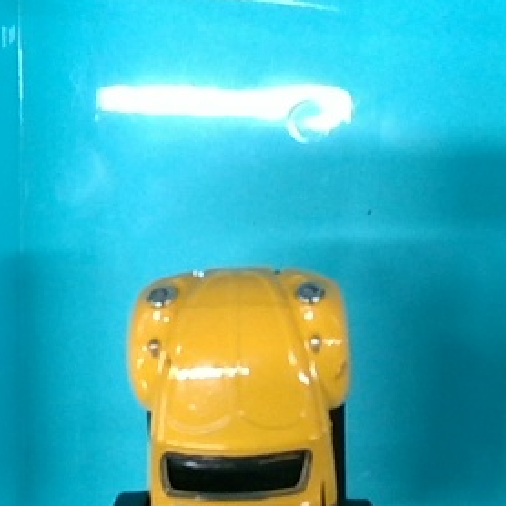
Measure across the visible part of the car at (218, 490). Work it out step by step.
Physical span ~ 3.9 cm
Edges: (150, 490), (343, 490)
Apparent span = 343 - 150 = 193 px
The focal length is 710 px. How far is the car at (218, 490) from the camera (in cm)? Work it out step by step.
Depth = focal length * physical span / apparent span = 710 * 3.9 / 193 = 14.3 cm
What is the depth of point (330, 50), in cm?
25.5
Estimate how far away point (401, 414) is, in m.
0.282
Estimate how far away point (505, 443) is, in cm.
28.1
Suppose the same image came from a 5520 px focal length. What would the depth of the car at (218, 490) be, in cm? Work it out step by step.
Depth = focal length * physical span / apparent span = 5520 * 3.9 / 193 = 111.5 cm
